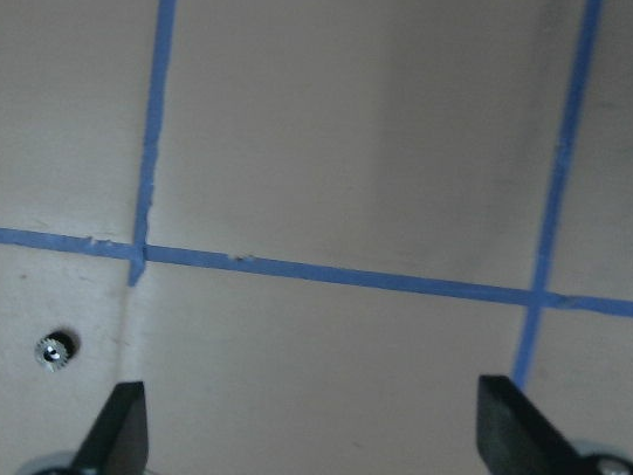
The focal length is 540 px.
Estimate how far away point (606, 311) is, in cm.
33.5
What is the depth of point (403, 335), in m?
0.339
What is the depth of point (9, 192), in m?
0.333
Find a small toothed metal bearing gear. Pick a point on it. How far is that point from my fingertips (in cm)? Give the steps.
Where the fingertips would meet: at (308, 390), depth ≈ 16.0 cm
Small toothed metal bearing gear: at (56, 349), depth ≈ 34.4 cm
Ahead = object depth − fingertip depth = 34.4 − 16.0 = 18.4 cm
Right of the fingertips ≈ -14.5 cm
Down from the fingertips ≈ 4.0 cm
Distance = √(ahead² + right² + down²) = √(18.4² + (-14.5)² + 4.0²) = 23.8 cm
